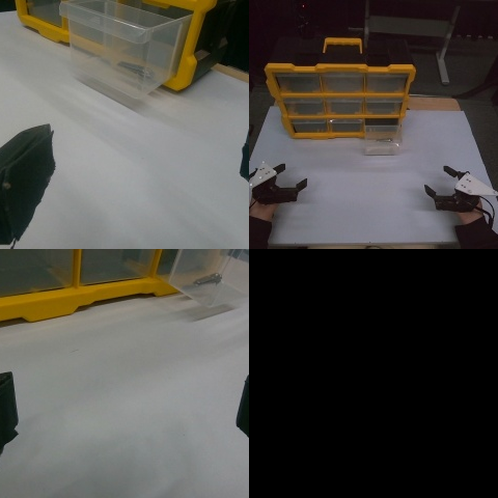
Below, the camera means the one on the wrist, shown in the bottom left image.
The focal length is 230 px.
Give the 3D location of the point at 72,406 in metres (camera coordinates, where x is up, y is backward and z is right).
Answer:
(-0.024, -0.160, -0.038)

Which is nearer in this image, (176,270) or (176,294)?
(176,270)

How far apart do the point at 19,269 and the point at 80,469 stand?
18.1 cm

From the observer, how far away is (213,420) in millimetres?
178

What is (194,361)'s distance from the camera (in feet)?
0.758

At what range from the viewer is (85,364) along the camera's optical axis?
0.641 ft

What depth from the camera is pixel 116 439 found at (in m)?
0.147

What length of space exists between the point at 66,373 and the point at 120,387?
46 mm

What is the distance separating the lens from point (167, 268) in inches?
12.20

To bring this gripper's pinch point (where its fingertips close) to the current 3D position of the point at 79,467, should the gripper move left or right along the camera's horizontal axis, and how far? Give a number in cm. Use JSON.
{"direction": "left", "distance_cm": 2.6}

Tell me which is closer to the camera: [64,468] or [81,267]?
[64,468]

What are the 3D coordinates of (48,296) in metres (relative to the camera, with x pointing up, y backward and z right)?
(0.079, -0.223, -0.078)

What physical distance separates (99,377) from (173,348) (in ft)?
0.310

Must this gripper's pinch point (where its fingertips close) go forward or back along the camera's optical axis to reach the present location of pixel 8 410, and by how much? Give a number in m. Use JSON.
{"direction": "back", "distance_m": 0.034}

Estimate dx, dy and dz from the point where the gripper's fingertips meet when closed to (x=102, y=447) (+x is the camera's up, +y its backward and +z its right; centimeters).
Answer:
(-3.9, -2.7, -1.4)

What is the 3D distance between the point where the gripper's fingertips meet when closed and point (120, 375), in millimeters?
81

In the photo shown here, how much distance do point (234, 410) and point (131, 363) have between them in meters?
0.093

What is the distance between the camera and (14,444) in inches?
5.11

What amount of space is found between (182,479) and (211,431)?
0.158ft

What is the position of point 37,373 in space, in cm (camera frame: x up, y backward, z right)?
(0.0, -17.7, -7.0)

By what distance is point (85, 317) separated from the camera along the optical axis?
0.839ft

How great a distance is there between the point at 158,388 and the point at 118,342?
6.9cm

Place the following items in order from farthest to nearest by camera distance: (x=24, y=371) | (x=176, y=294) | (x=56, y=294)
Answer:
(x=176, y=294), (x=56, y=294), (x=24, y=371)

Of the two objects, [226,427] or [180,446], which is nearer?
[180,446]

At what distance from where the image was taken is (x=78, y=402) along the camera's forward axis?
16.4 centimetres

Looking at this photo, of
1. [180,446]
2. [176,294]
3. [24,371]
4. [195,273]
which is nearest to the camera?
[180,446]

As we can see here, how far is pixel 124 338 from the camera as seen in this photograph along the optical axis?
0.237 metres
